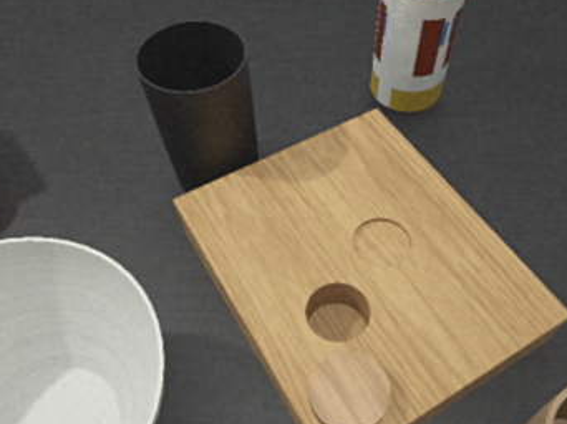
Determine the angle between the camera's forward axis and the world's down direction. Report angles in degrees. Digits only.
36
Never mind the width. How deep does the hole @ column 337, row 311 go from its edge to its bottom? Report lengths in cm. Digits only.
3
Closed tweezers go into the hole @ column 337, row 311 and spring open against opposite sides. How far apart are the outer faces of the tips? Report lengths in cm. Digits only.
4
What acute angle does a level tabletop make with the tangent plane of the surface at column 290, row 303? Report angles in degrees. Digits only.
0
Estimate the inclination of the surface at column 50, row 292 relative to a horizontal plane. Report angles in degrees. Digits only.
62
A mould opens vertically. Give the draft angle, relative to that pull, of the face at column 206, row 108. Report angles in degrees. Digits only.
0
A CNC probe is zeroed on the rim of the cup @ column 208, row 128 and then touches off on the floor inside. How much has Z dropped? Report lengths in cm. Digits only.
11
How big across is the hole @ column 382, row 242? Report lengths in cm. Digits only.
4
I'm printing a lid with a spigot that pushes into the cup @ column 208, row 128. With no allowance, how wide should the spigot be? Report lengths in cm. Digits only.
7
